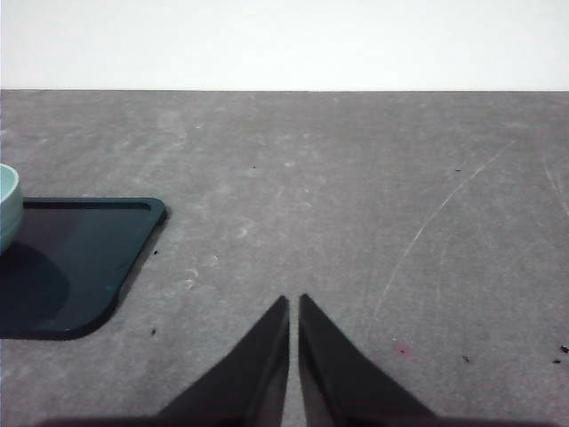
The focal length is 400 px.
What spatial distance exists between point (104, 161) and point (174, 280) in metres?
0.242

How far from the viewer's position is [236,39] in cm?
64.9

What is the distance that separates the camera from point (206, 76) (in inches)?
26.96

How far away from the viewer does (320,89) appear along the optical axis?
685 millimetres

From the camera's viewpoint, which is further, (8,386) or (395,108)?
(395,108)

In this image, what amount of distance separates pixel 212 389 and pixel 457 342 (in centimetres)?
21.6

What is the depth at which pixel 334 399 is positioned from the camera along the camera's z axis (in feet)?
0.231

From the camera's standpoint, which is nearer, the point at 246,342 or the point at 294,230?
the point at 246,342

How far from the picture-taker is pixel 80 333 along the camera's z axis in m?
0.257

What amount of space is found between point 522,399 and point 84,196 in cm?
40.1

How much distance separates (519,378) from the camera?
0.228 m

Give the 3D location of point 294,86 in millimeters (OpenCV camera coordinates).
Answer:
(5, -215, 685)

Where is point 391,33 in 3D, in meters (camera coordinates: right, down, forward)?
(0.157, -0.280, 0.631)

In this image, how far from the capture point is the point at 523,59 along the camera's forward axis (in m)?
0.638

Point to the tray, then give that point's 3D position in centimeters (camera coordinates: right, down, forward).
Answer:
(81, 258), at (-16.6, 3.6, 31.8)

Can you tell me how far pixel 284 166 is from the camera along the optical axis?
1.492 feet

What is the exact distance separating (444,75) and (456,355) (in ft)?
1.779

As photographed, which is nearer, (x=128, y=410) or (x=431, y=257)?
(x=128, y=410)

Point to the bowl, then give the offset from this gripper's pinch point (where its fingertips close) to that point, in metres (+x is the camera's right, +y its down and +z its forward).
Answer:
(8, 205), offset (-0.206, -0.035, 0.168)
